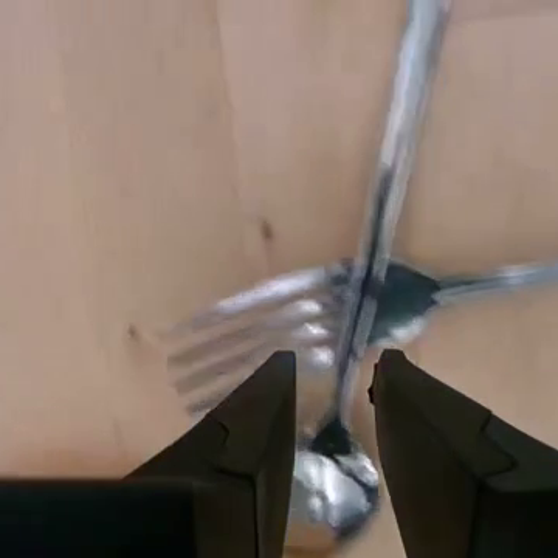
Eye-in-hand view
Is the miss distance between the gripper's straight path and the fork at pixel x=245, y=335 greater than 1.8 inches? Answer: no
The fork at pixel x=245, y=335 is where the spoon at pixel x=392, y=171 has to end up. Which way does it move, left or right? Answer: left
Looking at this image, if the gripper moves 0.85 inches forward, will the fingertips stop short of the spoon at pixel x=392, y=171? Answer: yes
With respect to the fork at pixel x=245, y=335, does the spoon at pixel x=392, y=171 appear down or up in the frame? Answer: up
